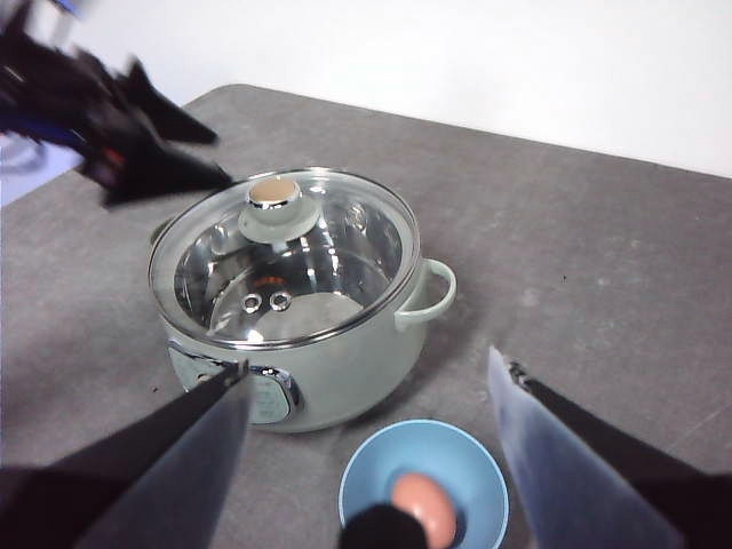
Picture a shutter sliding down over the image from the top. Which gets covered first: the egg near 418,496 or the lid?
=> the lid
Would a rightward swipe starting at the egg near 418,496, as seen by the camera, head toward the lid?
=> no
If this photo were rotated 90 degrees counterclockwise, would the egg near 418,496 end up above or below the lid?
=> above
